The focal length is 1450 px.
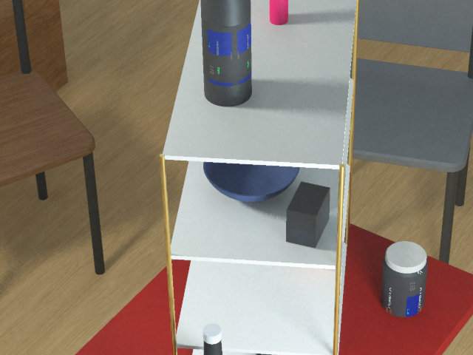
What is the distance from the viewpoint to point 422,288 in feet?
9.013

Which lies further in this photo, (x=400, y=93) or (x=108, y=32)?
(x=108, y=32)

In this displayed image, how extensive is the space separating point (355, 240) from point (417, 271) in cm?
26.7

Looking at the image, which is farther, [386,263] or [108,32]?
[108,32]

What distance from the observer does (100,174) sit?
4.412 metres

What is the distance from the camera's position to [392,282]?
8.951 ft

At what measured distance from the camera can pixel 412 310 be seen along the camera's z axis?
2766mm

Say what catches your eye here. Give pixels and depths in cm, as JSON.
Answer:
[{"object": "jar", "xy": [403, 279], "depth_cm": 271.2}]

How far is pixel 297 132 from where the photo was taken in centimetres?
222.5

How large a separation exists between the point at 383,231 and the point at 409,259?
4.849 ft

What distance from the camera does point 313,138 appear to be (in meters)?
2.211

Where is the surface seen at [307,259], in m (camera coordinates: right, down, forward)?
(0.112, 0.131, 2.302)

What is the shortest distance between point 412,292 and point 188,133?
0.710m

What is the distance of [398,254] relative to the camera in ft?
8.947

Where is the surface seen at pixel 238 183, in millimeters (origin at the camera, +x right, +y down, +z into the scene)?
(3, 9, 2446)

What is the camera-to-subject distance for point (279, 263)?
2.301 m

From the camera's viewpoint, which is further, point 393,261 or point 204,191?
point 393,261

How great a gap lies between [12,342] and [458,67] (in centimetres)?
182.1
